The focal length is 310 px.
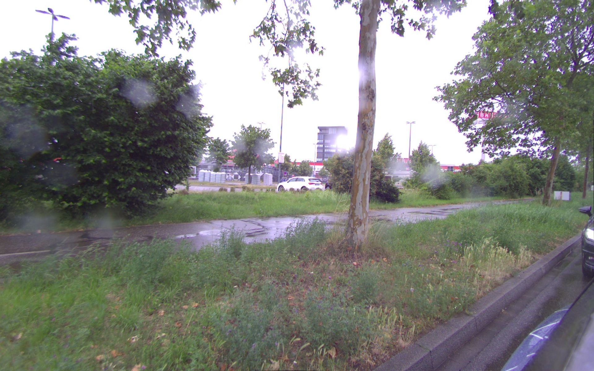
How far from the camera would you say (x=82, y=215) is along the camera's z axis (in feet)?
26.8

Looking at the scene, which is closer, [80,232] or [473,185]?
[80,232]

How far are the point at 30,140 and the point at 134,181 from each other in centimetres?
249

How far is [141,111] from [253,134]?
92.7 feet

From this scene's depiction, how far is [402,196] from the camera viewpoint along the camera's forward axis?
19.8 m

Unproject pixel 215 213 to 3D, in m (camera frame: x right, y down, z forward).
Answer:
(-2.75, 1.07, 10.85)

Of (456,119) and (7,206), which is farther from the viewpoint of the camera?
(456,119)

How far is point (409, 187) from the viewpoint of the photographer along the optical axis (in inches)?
966

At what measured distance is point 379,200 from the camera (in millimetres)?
18225

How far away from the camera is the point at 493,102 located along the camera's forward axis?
1629 cm

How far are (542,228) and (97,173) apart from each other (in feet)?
41.0

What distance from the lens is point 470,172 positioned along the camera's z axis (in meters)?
28.6

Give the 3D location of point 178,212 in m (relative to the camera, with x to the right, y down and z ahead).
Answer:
(-3.59, 0.92, 9.64)

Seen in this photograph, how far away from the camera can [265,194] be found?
16.3m

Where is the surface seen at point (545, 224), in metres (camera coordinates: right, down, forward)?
(7.41, 1.22, 9.02)

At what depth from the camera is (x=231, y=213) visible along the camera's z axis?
35.2 feet

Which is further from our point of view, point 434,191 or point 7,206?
point 434,191

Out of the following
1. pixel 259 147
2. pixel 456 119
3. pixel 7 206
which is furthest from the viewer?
pixel 259 147

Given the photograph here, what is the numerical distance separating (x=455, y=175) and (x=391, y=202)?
9.12 metres

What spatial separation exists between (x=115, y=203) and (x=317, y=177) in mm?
18468

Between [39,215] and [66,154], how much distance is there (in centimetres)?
165

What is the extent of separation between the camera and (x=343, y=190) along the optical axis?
18.0m

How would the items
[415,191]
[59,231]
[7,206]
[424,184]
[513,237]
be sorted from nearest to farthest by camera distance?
1. [513,237]
2. [59,231]
3. [7,206]
4. [415,191]
5. [424,184]
